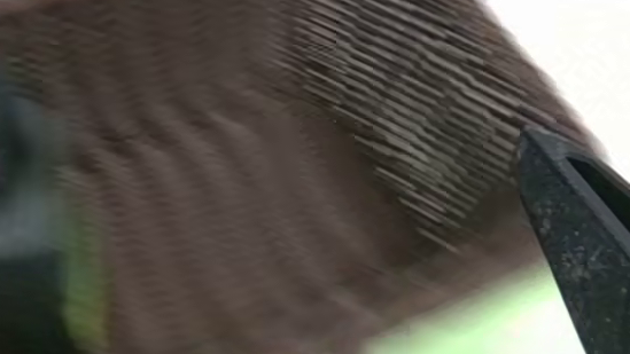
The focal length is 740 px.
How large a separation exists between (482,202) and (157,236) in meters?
0.144

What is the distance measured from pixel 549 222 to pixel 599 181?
11 millimetres

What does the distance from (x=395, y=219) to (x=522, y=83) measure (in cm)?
9.7

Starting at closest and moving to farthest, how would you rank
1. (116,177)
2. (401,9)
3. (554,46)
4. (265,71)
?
(401,9) < (116,177) < (265,71) < (554,46)

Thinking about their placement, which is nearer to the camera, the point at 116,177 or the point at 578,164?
the point at 578,164

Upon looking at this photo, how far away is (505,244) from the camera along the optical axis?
0.257 metres

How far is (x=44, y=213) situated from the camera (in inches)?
8.64

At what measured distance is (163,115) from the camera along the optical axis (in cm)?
37.1

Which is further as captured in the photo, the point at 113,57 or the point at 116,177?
the point at 116,177

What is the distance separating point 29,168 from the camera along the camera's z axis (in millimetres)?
224

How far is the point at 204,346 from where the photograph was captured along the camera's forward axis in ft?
1.039

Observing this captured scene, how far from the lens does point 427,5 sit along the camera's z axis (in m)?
0.314

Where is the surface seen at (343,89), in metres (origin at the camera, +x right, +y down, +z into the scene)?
(0.012, -0.044, 0.379)

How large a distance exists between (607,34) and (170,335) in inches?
12.05

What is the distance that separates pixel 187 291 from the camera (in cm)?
33.0

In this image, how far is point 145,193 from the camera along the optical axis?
0.355m

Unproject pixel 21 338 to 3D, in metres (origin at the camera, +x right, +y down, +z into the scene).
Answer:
(-0.110, 0.061, 0.264)

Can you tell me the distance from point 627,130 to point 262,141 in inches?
7.49

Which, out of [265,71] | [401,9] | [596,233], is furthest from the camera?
[265,71]

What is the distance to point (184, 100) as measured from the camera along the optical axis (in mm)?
374

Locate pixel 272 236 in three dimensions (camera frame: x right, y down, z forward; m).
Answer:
(-0.021, 0.028, 0.348)

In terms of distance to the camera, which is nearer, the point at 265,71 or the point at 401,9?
the point at 401,9

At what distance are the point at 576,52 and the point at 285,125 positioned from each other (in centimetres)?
17.9
